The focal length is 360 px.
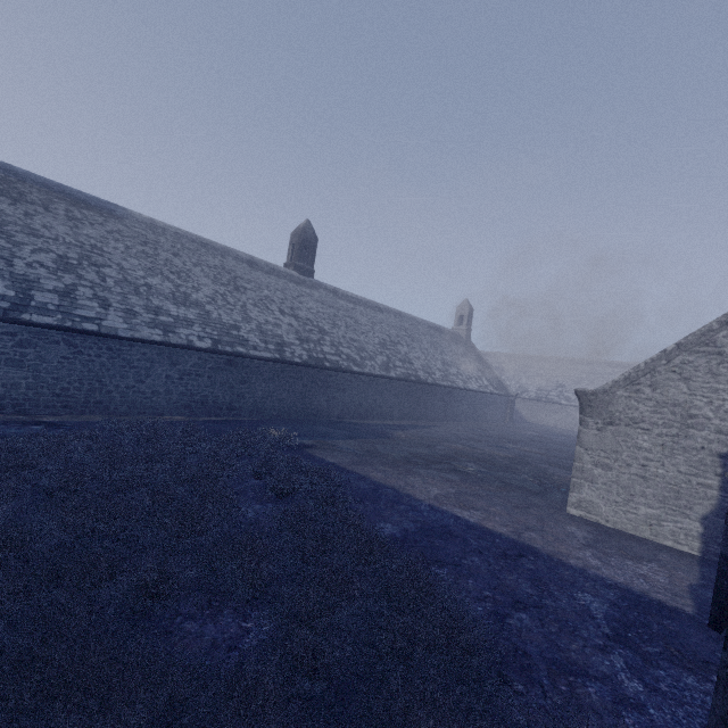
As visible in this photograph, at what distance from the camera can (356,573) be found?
4484mm

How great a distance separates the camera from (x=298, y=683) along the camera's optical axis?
297 cm

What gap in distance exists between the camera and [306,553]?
194 inches

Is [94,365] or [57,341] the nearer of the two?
[57,341]

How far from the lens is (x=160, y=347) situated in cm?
1390

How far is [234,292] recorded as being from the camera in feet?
62.3

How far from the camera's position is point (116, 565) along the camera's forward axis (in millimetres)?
4133

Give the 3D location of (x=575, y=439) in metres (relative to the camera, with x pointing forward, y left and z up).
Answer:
(30.83, -17.87, -6.41)

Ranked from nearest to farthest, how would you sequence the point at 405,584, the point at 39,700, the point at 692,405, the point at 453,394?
the point at 39,700 → the point at 405,584 → the point at 692,405 → the point at 453,394

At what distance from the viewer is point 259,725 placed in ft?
8.02

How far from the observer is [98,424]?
35.3 ft

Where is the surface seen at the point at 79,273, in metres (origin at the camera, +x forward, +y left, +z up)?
(13.45, 10.53, 3.34)

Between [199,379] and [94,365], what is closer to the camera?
[94,365]

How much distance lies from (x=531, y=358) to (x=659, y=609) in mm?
50287

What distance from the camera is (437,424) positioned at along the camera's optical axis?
25969mm

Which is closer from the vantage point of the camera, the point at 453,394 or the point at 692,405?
the point at 692,405

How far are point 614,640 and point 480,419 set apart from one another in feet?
98.6

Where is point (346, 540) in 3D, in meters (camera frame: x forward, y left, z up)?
(5.29, 0.26, -2.57)

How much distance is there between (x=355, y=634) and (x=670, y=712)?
127 inches

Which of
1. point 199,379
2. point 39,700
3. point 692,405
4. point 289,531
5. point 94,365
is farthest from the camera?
point 199,379

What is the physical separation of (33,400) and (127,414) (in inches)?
105

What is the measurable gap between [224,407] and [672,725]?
15.5 metres

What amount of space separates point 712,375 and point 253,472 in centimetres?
1058
